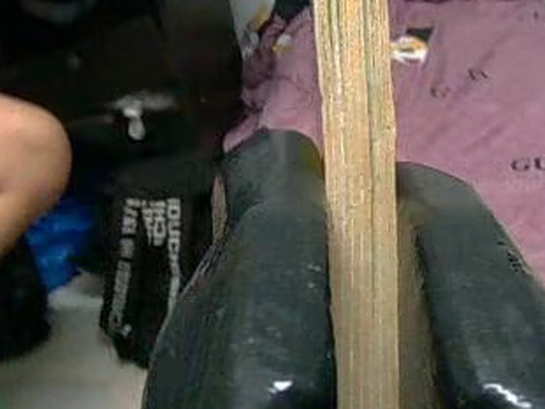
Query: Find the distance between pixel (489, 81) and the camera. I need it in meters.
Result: 0.959 meters
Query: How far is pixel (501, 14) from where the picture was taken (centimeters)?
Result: 114.6 centimeters
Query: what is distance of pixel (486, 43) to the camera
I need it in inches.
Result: 41.8 inches
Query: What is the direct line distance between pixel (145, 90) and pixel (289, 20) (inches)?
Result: 13.1 inches
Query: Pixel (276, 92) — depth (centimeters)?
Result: 110.3 centimeters
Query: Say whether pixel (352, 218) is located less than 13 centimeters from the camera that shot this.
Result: Yes
